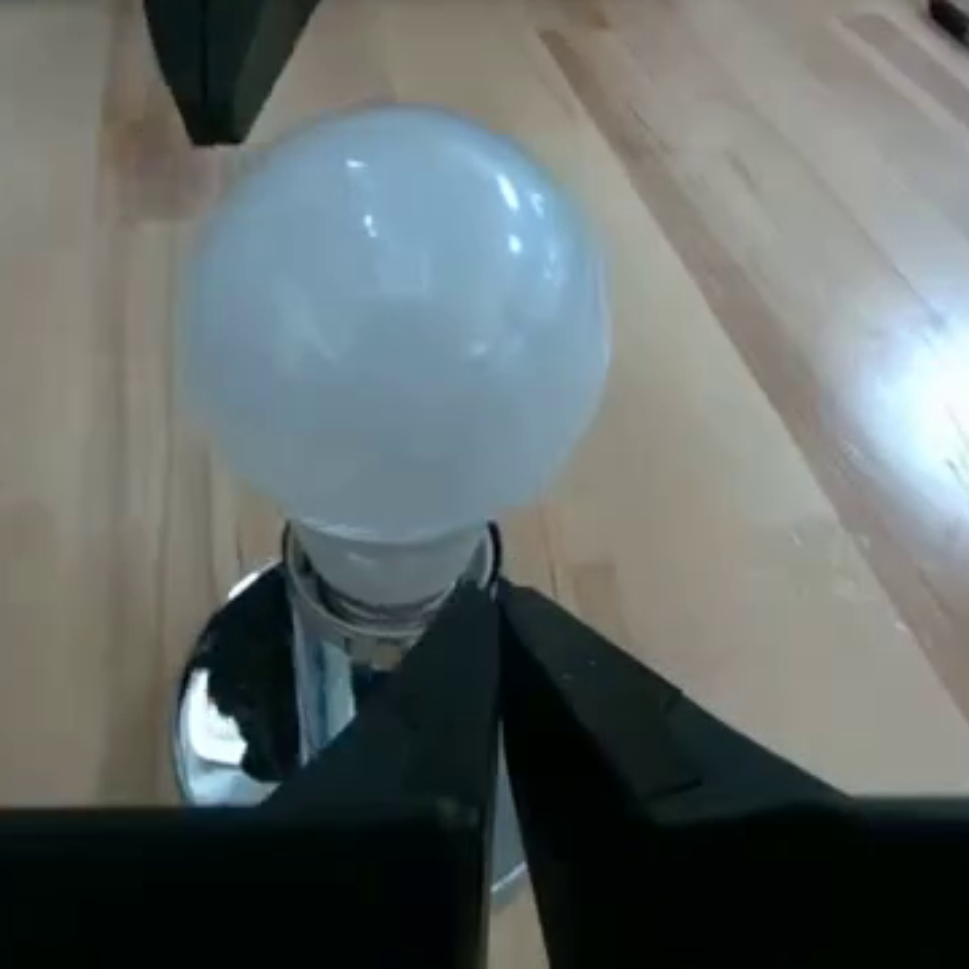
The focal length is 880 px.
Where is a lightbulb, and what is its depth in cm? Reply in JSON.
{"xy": [399, 345], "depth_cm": 9.3}
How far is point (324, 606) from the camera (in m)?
0.146
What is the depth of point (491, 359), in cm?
9.5
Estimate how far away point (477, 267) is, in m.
0.094
